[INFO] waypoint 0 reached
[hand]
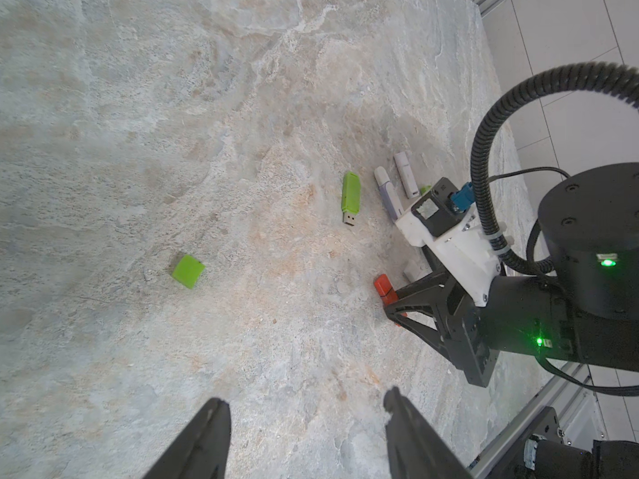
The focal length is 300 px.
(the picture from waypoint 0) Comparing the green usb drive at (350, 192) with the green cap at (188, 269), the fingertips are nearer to the green cap.
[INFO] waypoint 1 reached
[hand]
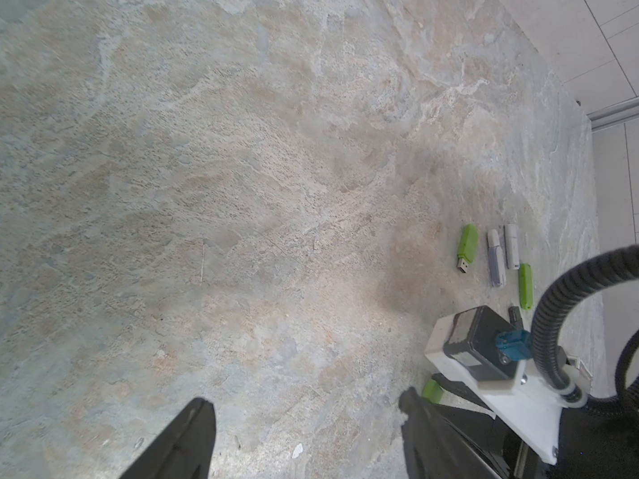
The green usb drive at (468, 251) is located 29 cm from the end effector's fingertips.
